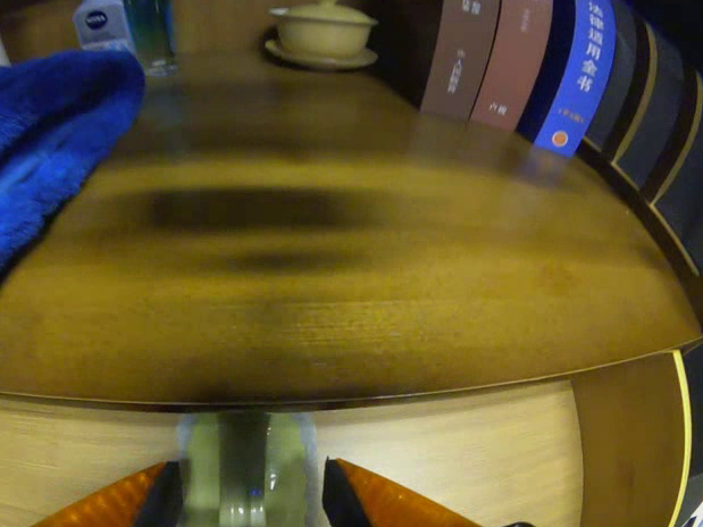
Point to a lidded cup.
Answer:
(323, 31)

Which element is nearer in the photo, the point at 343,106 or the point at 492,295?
the point at 492,295

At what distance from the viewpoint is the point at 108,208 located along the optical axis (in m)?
0.123

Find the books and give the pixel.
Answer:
(518, 31)

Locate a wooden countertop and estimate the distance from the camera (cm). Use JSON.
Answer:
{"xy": [315, 270], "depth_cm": 11.8}

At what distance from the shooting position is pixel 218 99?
199mm

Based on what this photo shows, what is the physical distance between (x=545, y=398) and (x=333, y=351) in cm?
21.7

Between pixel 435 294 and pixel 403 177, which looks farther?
pixel 403 177

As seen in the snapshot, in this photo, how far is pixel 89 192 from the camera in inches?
5.06

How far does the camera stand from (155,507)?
80 millimetres

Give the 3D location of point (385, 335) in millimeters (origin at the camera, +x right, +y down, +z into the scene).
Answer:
(10, 23, 106)

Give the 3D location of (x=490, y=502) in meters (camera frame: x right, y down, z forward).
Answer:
(0.102, 0.162, 0.178)

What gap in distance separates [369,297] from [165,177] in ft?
0.335

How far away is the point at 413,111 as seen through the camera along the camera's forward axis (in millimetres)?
222

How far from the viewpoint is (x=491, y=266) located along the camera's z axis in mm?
135

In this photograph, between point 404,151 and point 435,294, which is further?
point 404,151

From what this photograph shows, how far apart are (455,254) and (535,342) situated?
4.6cm

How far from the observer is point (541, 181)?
0.642ft

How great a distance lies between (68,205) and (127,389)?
101 millimetres

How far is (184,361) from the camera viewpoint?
0.088 metres
